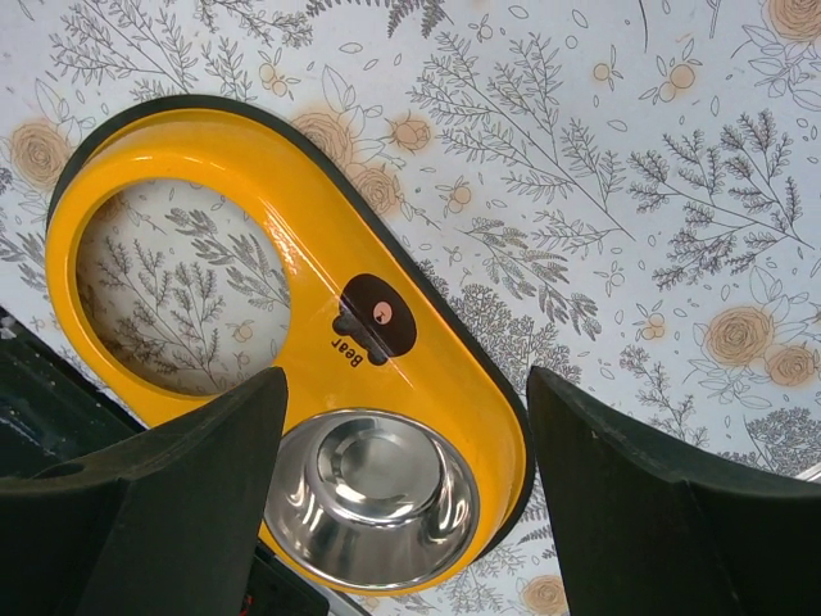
how far the steel bowl at column 372, row 506 from gripper fingers
Use centimeters. Leave out the unit.
25.1
